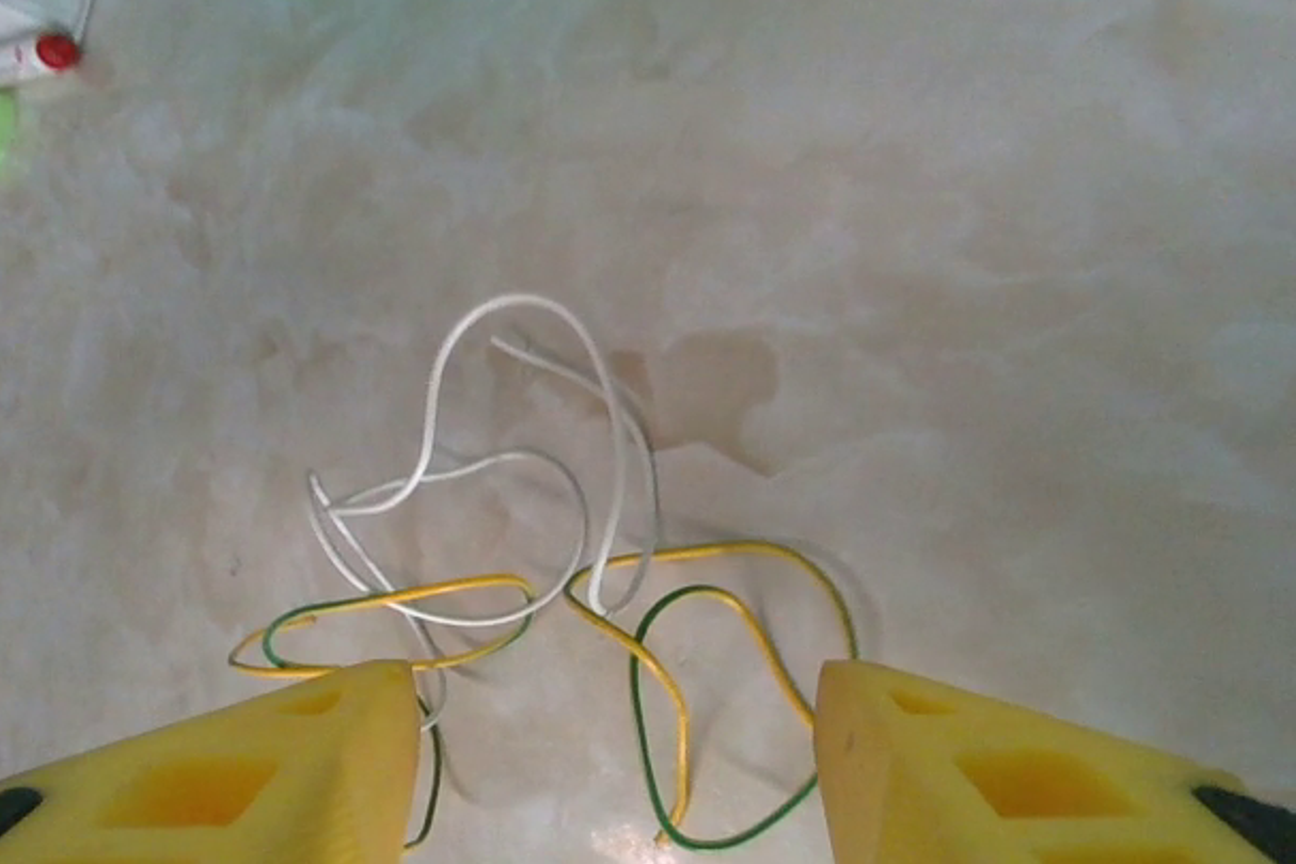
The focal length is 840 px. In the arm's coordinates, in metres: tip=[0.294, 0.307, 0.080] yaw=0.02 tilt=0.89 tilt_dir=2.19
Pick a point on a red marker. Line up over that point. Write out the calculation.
Red marker: pixel (18, 62)
Where the gripper would land: (834, 664)
Offset right in the picture ≈ -0.355 m
Offset up in the picture ≈ 0.248 m
Picture right, in the arm's axes = (cos(yaw), sin(yaw)) = (cos(0.02), sin(0.02)) = (1.000, 0.020)
Picture up, in the arm's axes = (-sin(yaw), cos(yaw)) = (-0.020, 1.000)
Move = offset right × picture right + offset up × picture up = -0.355 × (1.000, 0.020) + 0.248 × (-0.020, 1.000) = (-0.360, 0.241) m
Target = tip + move = (0.294, 0.307) + (-0.360, 0.241) = (-0.066, 0.548) m
Length of the move = √((-0.360)² + 0.241²) = 0.433 m
Lined up already (within 0.02 m)? 0.433 ≥ 0.02, so no
